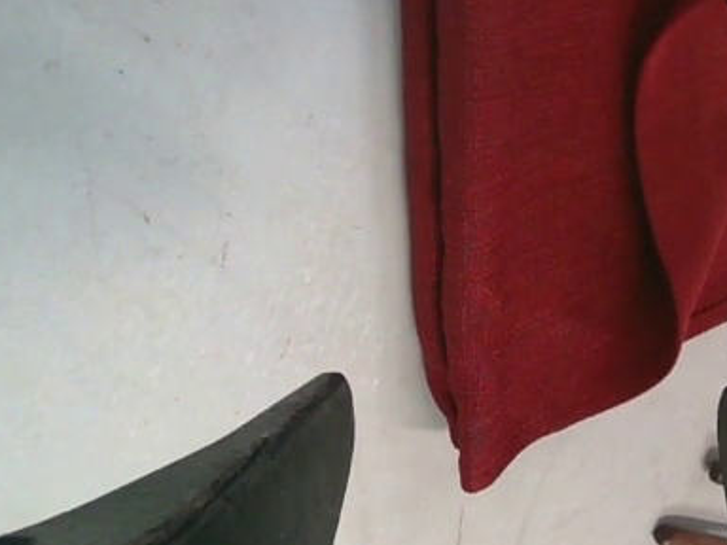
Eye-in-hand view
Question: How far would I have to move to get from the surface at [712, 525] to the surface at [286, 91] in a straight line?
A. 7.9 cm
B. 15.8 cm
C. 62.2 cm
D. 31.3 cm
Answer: D

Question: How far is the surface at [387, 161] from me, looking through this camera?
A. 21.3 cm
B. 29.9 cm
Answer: A

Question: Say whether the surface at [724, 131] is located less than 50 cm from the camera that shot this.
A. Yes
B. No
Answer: A

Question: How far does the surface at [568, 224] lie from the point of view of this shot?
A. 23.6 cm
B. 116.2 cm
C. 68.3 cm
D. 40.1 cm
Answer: A

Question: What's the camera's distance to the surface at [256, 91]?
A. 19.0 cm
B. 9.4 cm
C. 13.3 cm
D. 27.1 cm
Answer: A

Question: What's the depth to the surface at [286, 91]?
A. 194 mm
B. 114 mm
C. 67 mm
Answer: A

